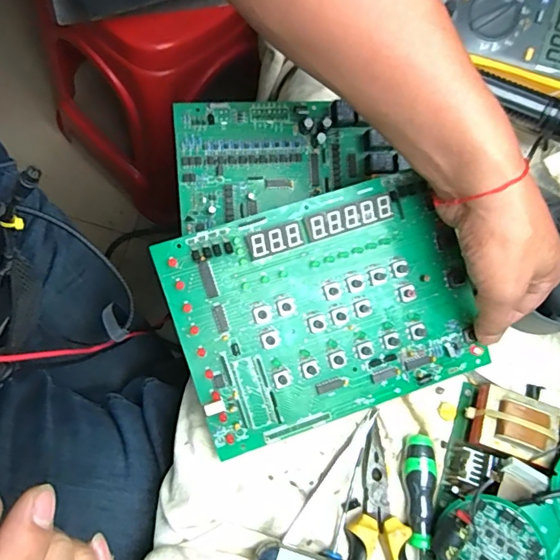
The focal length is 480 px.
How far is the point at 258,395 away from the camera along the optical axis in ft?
1.122

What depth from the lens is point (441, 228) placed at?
36.2cm

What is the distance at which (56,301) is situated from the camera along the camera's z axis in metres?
0.463

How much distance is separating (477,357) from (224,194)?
0.765 ft

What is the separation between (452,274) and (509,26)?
0.253m

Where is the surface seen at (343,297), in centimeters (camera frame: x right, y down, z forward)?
(4.6, 1.3, 35.2)

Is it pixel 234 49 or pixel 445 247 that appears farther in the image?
pixel 234 49

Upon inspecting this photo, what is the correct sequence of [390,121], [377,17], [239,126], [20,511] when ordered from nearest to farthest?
[20,511]
[377,17]
[390,121]
[239,126]

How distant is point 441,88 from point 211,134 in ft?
0.617

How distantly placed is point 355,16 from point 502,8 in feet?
0.909

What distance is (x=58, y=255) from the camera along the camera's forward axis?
1.539 ft

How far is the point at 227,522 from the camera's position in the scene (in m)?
0.331

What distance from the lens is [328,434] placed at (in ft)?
1.200

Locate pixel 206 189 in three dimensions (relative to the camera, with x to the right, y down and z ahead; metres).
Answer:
(-0.059, -0.072, 0.387)

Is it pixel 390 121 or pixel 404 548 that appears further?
pixel 404 548

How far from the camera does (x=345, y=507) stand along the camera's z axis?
1.161ft

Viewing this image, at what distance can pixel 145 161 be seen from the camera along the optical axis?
2.989 ft

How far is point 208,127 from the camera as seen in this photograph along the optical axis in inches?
15.27

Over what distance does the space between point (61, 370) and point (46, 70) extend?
0.922 meters

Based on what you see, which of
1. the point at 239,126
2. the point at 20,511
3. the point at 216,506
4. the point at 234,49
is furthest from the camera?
the point at 234,49

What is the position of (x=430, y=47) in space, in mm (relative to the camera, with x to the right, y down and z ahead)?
(79, -121, 258)

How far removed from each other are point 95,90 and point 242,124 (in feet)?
2.265
